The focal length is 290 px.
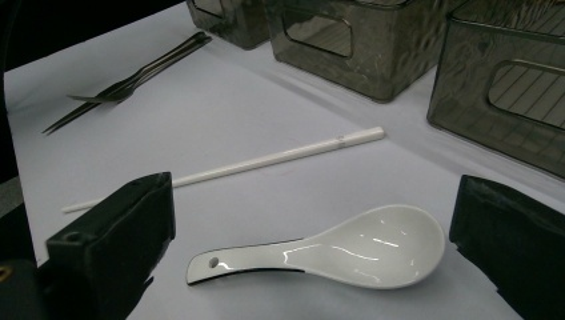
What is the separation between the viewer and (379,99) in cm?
23.5

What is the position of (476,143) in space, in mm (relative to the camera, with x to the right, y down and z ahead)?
(128, -11, 190)

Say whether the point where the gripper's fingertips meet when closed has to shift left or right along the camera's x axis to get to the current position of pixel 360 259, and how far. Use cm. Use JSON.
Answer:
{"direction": "right", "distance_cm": 3.1}

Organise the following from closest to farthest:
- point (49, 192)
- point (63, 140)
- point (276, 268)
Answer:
point (276, 268)
point (49, 192)
point (63, 140)

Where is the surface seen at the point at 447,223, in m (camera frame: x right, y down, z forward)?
(0.089, 0.034, 0.155)

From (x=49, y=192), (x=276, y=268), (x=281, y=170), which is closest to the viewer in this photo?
(x=276, y=268)

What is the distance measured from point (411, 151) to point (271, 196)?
0.098 metres

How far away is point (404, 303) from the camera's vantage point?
0.437ft

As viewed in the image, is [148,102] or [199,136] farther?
[148,102]

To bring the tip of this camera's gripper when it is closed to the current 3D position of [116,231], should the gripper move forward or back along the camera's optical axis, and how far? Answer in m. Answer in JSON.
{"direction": "back", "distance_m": 0.051}

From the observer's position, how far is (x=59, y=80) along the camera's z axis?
402mm

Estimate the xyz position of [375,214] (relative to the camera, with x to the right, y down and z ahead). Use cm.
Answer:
(4.9, 2.8, 15.2)

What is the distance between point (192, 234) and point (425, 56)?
0.748 feet

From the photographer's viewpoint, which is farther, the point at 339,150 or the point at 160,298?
the point at 339,150

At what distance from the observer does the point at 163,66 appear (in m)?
0.362

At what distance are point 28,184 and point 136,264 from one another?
0.267 meters

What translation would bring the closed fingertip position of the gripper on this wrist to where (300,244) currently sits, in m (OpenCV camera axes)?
(0.001, 0.039, 0.042)

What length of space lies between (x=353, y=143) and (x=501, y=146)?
9.0cm

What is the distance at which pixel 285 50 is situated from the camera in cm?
29.5

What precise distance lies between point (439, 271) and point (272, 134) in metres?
0.147

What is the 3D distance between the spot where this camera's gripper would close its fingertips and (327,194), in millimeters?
76

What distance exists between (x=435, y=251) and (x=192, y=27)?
1.457 feet

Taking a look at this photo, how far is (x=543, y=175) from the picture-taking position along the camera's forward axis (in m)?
0.163

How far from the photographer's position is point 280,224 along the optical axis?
0.176 meters

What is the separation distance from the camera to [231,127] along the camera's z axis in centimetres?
25.3

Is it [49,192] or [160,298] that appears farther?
[49,192]

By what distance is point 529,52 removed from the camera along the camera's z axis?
145mm
